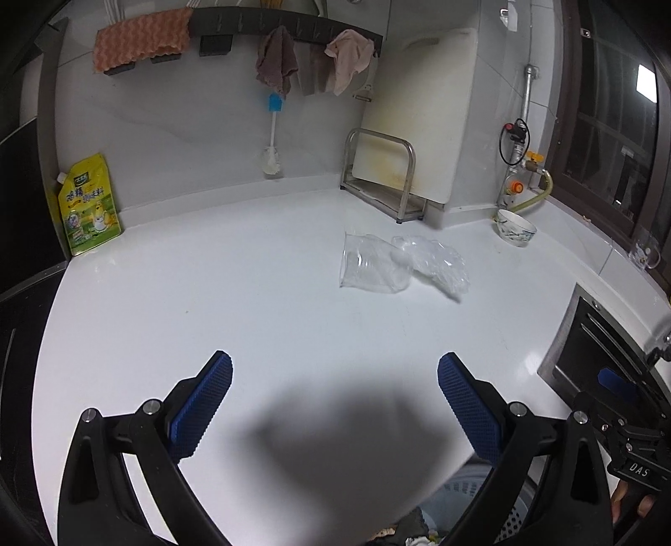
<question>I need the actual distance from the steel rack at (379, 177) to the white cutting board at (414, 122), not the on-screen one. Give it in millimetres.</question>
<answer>147</answer>
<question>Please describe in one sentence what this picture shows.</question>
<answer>The picture shows a white counter with clear plastic items, a metal rack, a green and yellow pouch and a sink, with cloths hanging on the wall above and two black gripper fingers with blue pads in the foreground.</answer>
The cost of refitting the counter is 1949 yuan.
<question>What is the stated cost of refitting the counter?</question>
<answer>The stated cost is 1949 yuan.</answer>
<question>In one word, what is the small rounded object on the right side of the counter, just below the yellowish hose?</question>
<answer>Bowl</answer>
